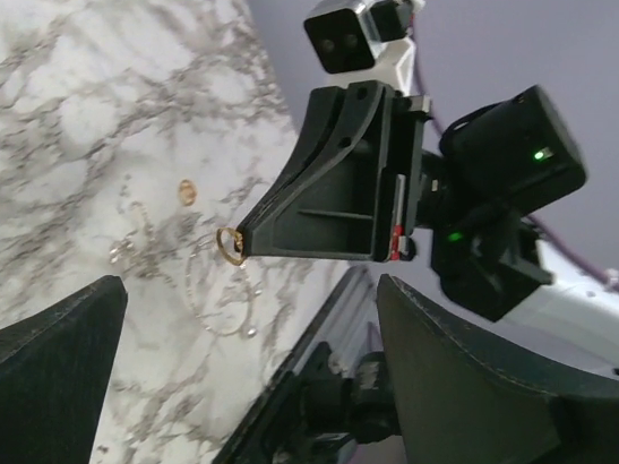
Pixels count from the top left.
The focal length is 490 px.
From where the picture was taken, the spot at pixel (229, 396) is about 0.499 m away.
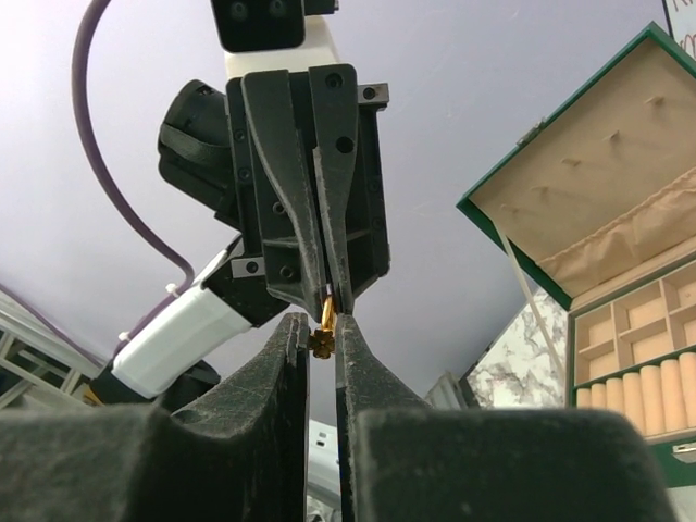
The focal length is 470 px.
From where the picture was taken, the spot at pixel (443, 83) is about 0.674 m away.
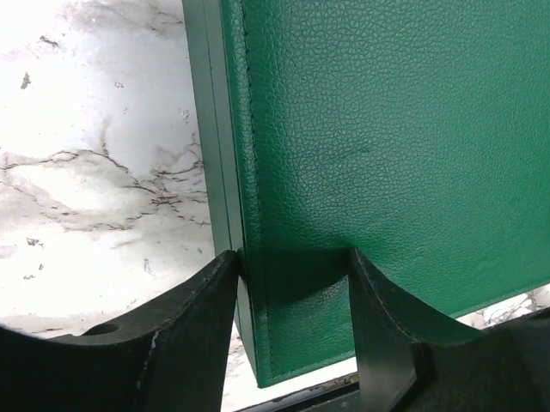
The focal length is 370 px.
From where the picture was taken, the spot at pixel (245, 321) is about 0.154 m away.
